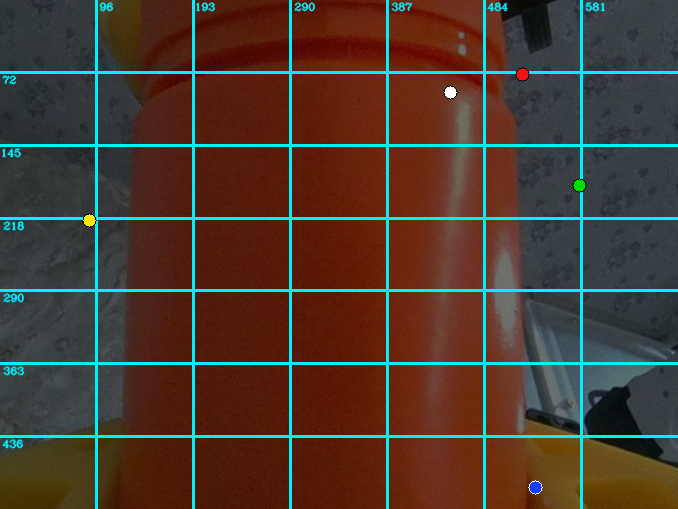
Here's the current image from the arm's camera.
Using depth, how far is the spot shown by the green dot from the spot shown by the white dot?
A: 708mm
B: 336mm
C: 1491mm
A

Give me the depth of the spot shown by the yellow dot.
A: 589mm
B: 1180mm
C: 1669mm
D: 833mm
A

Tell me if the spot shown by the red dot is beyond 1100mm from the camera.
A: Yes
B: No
B

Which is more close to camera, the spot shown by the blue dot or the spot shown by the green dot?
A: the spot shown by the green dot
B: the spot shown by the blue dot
B

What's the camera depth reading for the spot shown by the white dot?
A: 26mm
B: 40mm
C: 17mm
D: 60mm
D

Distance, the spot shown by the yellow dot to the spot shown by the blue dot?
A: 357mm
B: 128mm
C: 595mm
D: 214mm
C

